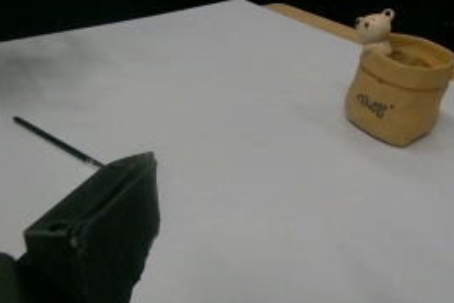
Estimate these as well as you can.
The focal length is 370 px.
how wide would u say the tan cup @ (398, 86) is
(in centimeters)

7.4 centimeters

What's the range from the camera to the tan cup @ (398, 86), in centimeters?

30.2 centimeters

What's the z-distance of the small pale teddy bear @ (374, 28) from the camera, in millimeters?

304 millimeters

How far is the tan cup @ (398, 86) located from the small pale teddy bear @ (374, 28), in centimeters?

5.2 centimeters

